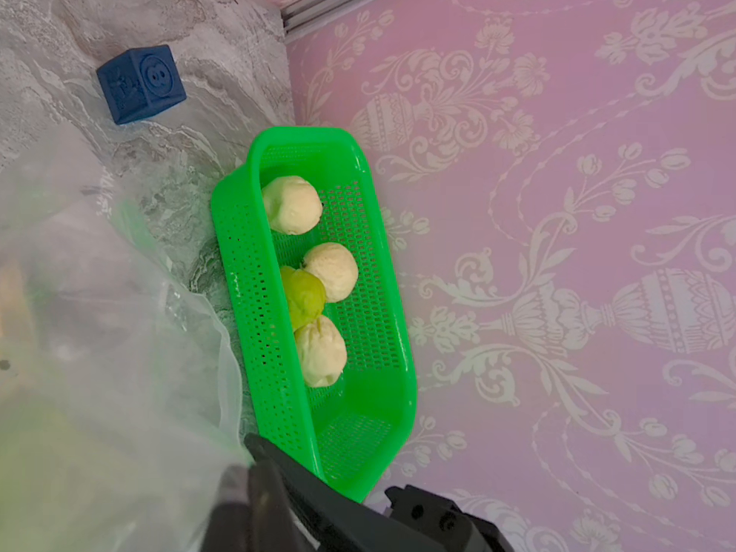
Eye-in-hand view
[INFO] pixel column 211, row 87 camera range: 563 mm
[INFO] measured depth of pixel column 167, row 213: 481 mm
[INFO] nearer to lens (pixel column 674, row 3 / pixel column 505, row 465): pixel column 674, row 3
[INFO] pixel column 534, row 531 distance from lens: 694 mm
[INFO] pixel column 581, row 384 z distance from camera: 662 mm
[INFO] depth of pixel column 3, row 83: 334 mm
